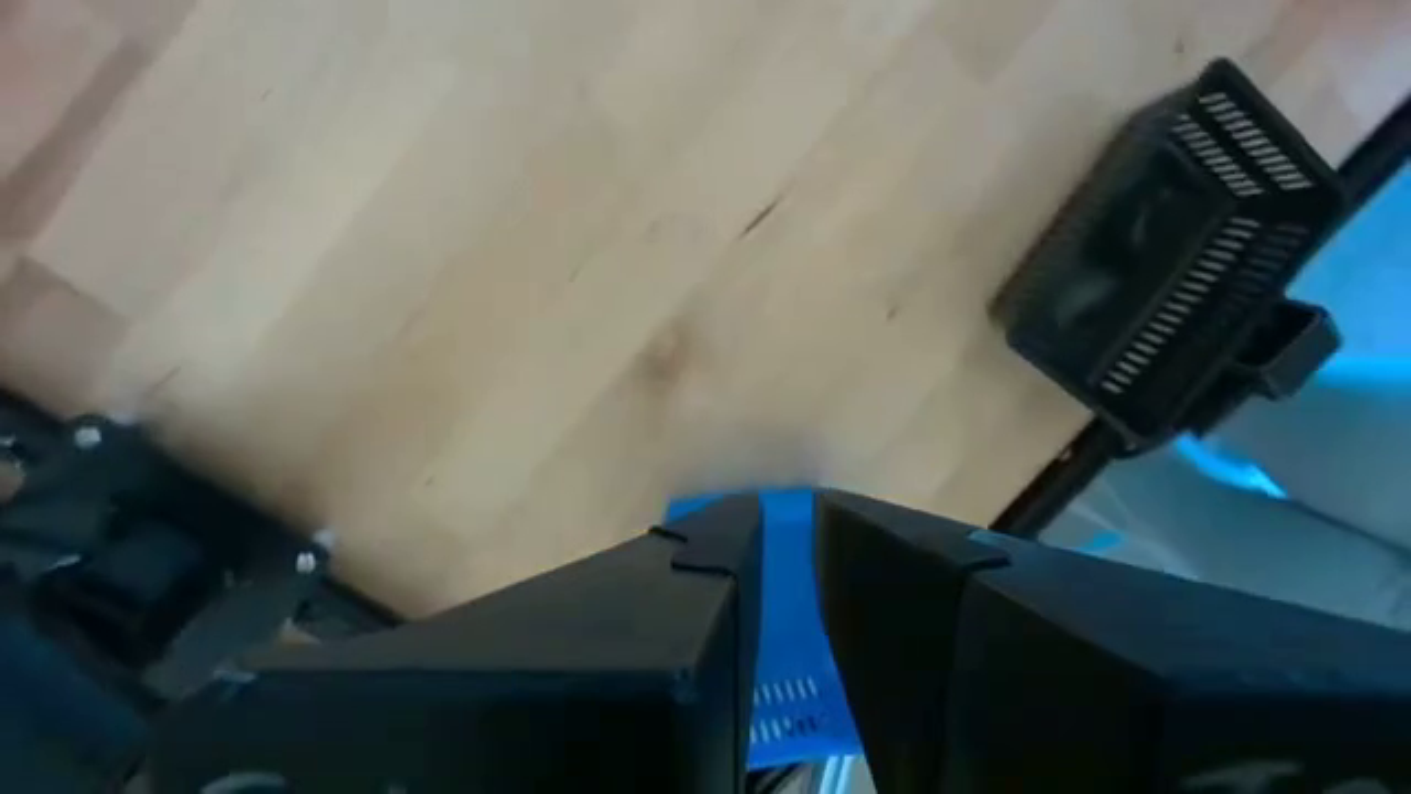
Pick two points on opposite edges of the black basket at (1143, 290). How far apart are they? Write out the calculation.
True size ~ 11.2 cm
Edges: (1087, 179), (1266, 322)
Size in the image = sqrt((1266 - 1087)**2 + (322 - 179)**2) = 229 px
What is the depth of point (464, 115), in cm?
33.0
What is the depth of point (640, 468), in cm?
40.2
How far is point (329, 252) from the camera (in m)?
0.334
